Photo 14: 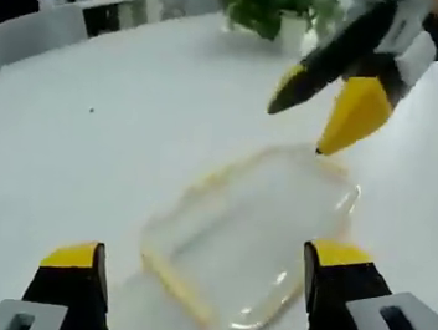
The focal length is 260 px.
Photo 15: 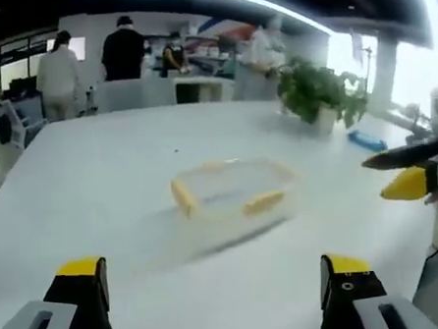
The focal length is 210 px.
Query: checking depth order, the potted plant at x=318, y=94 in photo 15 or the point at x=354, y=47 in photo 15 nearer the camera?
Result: The potted plant at x=318, y=94 in photo 15
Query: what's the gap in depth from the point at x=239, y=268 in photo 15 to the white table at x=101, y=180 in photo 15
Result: Approximately 0.160m
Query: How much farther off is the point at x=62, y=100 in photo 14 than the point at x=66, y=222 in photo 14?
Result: Approximately 0.212m
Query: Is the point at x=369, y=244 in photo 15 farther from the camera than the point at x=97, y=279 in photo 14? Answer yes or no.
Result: Yes
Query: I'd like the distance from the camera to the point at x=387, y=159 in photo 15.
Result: Approximately 0.204m
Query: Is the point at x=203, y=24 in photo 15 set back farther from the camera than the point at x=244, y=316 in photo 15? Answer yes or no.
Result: Yes
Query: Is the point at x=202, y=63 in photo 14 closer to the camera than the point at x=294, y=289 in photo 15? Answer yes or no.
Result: No
